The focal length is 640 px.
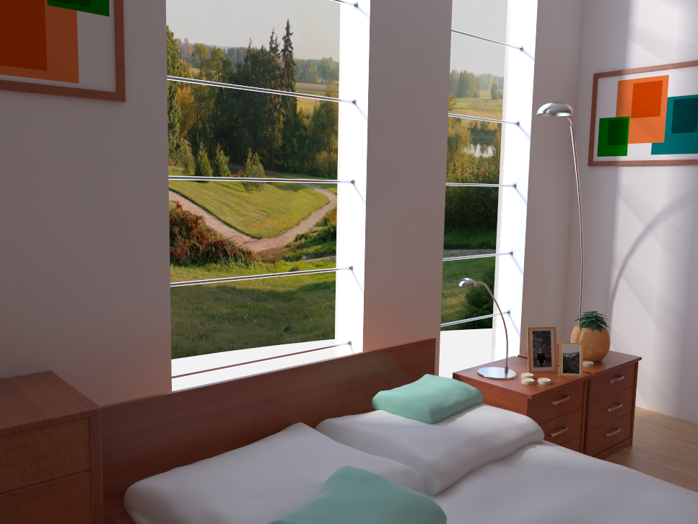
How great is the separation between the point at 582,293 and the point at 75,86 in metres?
2.98

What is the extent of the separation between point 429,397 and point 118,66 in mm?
1489

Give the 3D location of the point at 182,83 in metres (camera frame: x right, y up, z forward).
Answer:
(-1.12, 1.20, 4.31)

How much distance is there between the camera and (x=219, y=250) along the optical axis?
181 inches

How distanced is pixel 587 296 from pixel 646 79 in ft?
4.06

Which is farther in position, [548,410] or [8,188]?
[548,410]

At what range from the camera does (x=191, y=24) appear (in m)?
4.30

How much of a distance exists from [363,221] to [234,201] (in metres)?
2.11

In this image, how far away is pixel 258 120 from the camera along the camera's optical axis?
15.3 feet

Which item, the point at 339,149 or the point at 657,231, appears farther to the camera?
the point at 657,231

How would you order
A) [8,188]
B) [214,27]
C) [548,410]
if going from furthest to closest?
[214,27], [548,410], [8,188]

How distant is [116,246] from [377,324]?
123 cm

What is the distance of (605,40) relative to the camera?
3.58m

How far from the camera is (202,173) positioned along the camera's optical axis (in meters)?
4.46

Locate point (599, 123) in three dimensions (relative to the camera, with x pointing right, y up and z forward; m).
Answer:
(1.41, 0.78, 3.63)

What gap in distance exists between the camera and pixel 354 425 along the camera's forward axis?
7.09ft

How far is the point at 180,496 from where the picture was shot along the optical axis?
1652 mm

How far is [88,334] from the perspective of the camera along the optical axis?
1.99 meters

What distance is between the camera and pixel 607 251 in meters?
3.65

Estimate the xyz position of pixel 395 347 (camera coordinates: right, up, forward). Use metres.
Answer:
(0.18, -0.34, 2.55)

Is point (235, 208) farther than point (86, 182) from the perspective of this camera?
Yes

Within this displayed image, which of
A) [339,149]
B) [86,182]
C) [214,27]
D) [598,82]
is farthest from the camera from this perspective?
[214,27]

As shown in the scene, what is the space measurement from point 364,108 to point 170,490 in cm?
168
